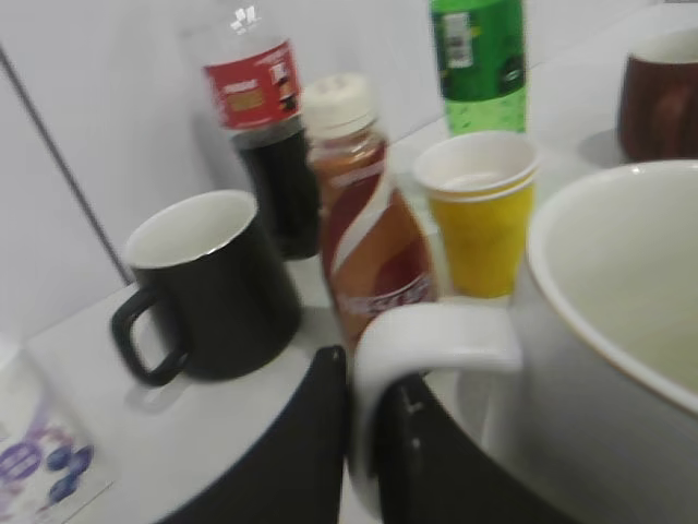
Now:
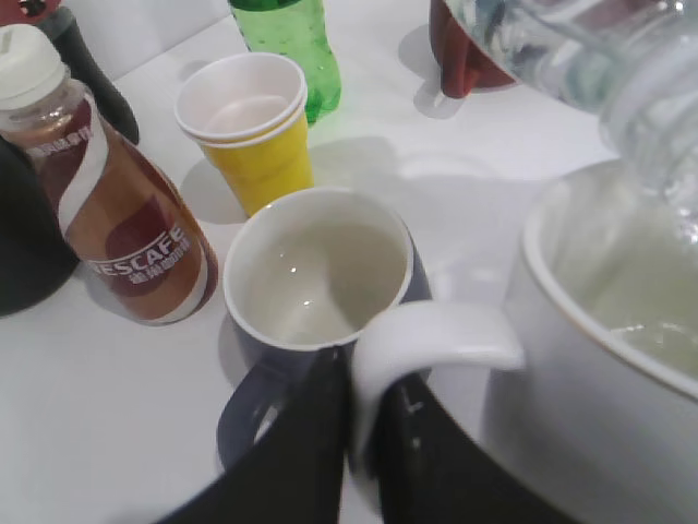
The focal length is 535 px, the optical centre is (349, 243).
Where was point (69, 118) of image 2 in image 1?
[371, 152]
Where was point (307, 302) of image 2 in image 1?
hidden
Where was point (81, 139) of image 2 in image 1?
[376, 172]
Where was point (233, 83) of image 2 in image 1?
[454, 164]
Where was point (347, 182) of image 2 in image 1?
hidden
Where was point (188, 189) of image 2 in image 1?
hidden
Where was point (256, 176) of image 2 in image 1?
[486, 239]
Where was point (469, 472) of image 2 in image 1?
on the gripper
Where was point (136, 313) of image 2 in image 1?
hidden
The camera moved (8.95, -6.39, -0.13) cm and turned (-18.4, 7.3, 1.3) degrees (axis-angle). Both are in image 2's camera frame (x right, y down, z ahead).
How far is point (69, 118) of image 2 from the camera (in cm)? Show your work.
Match in image 1: (371, 152)
Lens distortion: small
Corrected for the turn = (371, 152) rotated by (18.4, -7.3, -1.3) degrees = (296, -43)
Shift in x = 296 − 69 = 227 px
Pixels from centre = 296 − 349 = -53 px
Depth = (focal length × move right − pixels from centre × move ahead) ÷ shift = (535 × 8.95 − (-53) × (-0.13)) ÷ 227 = (4788.25 − 6.89) ÷ 227 = 4781.36 ÷ 227 = 21.1 cm
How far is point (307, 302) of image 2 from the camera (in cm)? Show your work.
Match in image 1: hidden, so can't triangulate
Estimated depth ≈ 27.2 cm
